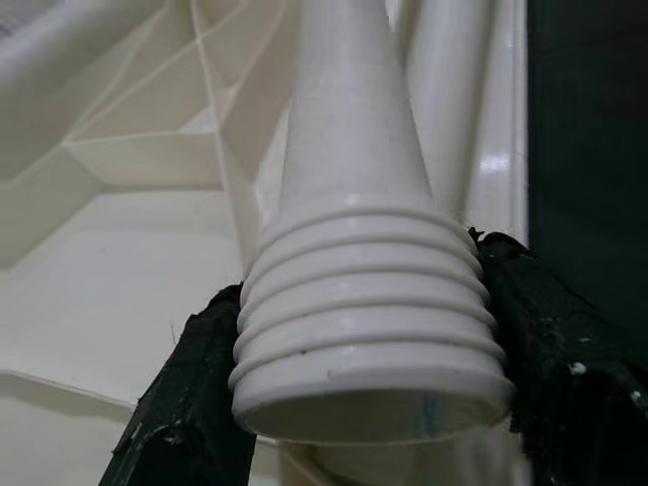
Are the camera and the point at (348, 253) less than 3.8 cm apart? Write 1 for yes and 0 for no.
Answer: 0
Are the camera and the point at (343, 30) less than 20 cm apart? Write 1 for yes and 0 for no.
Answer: 1
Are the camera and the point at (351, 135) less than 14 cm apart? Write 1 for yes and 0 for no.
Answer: 1
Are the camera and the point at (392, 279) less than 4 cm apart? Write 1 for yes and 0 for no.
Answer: 0
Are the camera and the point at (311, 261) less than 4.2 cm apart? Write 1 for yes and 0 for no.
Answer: 0
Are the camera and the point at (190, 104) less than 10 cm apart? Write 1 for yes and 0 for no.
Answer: 0
